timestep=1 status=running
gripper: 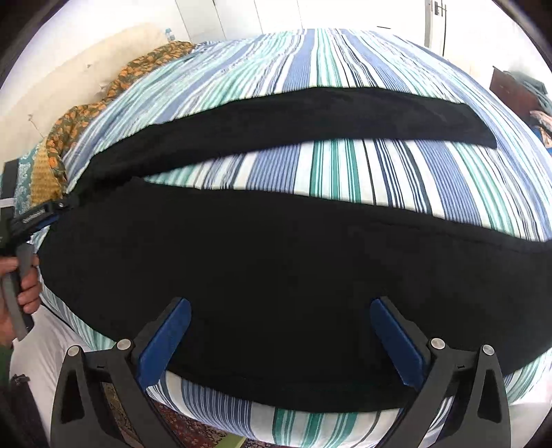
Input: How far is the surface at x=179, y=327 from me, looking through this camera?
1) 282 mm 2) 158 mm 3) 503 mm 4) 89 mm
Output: 4)
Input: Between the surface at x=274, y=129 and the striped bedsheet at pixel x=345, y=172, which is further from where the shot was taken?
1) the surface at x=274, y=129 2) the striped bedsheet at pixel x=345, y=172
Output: 1)
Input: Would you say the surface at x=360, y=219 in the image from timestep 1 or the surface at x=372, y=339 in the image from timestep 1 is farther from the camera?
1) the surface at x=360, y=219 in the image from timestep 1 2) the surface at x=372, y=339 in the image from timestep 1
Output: 1)
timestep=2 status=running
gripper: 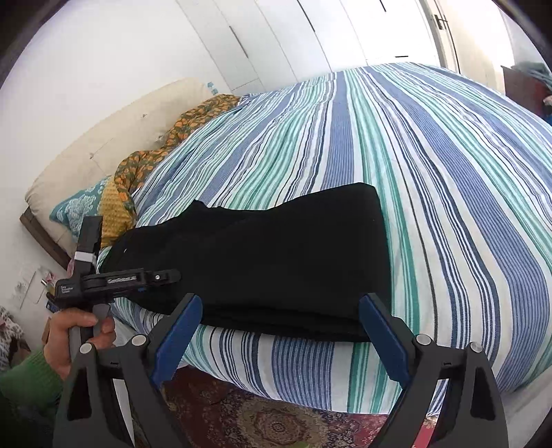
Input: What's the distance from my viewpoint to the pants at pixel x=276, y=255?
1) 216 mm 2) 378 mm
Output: 1)
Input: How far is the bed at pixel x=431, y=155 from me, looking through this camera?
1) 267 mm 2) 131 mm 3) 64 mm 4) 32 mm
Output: 1)
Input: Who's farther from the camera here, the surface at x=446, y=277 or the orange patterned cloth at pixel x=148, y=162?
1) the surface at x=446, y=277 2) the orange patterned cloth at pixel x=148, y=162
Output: 2)
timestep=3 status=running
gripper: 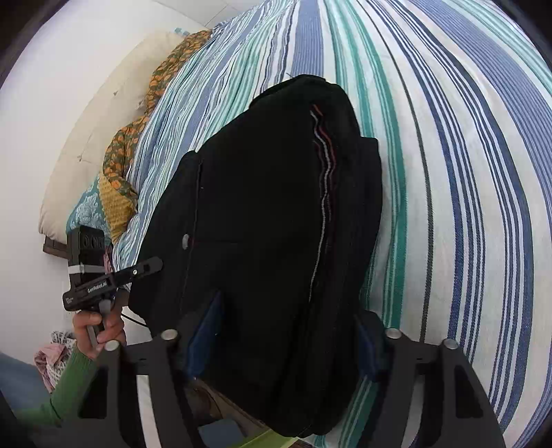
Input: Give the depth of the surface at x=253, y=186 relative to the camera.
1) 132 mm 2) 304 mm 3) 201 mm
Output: 1)
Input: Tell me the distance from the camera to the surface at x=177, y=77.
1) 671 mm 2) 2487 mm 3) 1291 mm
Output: 1)
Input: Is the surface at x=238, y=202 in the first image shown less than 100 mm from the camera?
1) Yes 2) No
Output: 2)
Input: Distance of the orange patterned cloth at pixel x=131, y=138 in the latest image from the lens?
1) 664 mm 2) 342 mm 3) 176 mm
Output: 1)
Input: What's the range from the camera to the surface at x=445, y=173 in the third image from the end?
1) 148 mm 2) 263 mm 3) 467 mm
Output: 1)
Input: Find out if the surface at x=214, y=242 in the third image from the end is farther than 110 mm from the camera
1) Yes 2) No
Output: 1)
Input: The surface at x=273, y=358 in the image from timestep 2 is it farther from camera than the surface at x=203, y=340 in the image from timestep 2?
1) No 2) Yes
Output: 1)
